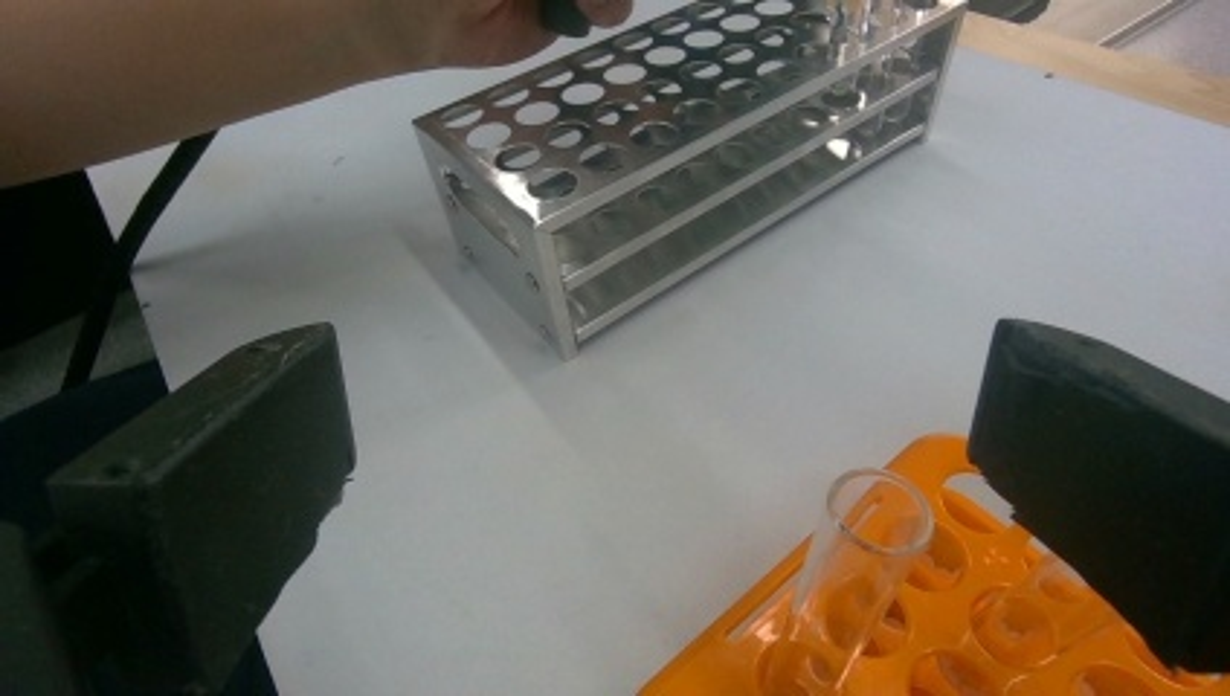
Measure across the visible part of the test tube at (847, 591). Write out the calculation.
Actual size: about 1.3 cm
Endpoints: (803, 574), (886, 607)
Apparent size = sqrt((886 - 803)^2 + (607 - 574)^2) = 89 px
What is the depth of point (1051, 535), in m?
0.076
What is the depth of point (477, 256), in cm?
30.1
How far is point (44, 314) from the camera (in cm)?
119.6
